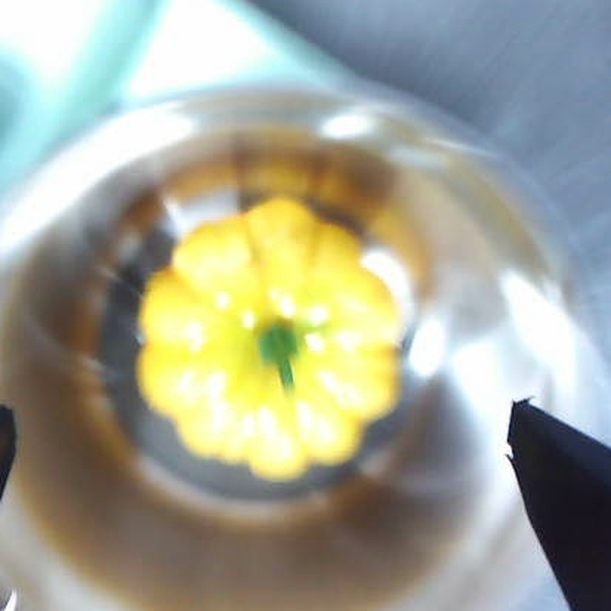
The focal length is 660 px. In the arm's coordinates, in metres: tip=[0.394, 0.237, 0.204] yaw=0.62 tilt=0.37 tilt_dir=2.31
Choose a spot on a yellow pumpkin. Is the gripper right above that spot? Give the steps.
Yellow pumpkin: pixel (272, 342)
Spot straight below the gripper: (272, 368)
Gap right in the image ≈ -0.001 m
Gap up in the image ≈ 0.008 m
Image right, in the arm's axes = (cos(yaw), sin(yaw)) = (cos(0.62), sin(0.62)) = (0.814, 0.581)
Image up, in the arm's axes = (-sin(yaw), cos(yaw)) = (-0.581, 0.814)
Move = gap right × image right + gap up × image up = -0.001 × (0.814, 0.581) + 0.008 × (-0.581, 0.814) = (-0.005, 0.006) m
New position = tip + move = (0.394, 0.237) + (-0.005, 0.006) = (0.389, 0.243) m
Length of the move = √((-0.005)² + 0.006²) = 0.008 m
Lined up (within 0.02 m)? 0.008 < 0.02, so yes
